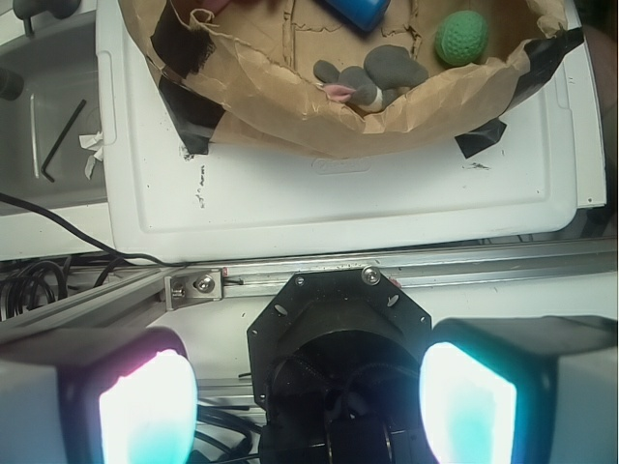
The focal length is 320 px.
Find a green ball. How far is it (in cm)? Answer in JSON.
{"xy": [460, 43], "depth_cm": 23.3}
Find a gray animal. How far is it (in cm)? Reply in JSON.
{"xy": [368, 87], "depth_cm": 24.1}
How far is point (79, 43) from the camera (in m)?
0.346
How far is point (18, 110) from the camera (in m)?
0.396
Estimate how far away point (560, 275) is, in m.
0.266
